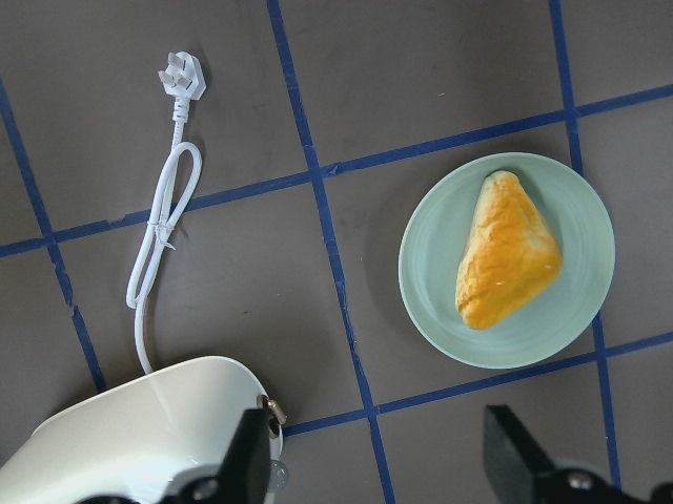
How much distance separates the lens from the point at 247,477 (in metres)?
0.115

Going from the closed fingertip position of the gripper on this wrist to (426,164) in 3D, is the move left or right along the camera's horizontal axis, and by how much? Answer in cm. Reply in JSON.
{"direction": "right", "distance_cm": 6.8}

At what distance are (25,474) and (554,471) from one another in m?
0.382

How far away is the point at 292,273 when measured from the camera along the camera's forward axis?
45.7 cm

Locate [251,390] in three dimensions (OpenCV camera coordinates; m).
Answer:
(-0.077, 0.123, 0.437)

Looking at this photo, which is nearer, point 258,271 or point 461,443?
point 258,271

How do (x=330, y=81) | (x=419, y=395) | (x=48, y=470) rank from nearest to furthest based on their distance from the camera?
(x=48, y=470)
(x=330, y=81)
(x=419, y=395)

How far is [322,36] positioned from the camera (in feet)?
1.371

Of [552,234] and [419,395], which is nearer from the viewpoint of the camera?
[552,234]

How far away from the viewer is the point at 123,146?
1.399 ft

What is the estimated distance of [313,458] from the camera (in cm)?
49.5

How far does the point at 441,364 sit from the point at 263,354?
0.572ft

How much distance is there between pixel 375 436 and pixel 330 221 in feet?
0.735

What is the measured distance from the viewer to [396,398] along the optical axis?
1.597 feet

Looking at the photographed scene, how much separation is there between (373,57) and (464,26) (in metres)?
0.082

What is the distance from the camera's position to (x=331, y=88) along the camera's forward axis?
0.427 metres

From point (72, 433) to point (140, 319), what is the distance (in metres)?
0.104

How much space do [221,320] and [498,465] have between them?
36.0 centimetres

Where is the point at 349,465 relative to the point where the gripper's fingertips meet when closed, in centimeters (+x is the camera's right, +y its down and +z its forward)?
(-0.1, 16.0, 33.8)

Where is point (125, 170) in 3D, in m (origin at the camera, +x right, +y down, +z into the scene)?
(-0.187, -0.072, 0.430)

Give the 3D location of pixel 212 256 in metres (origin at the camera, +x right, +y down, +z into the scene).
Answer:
(-0.115, 0.004, 0.450)

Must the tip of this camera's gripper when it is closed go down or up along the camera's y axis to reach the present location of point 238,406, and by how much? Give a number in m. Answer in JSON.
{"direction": "down", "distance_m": 0.068}

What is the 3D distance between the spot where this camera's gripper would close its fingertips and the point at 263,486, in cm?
4.1

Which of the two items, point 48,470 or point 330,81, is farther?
point 330,81

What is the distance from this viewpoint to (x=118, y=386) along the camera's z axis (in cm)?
45.2

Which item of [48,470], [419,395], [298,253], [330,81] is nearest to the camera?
[48,470]

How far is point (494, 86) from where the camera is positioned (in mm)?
434
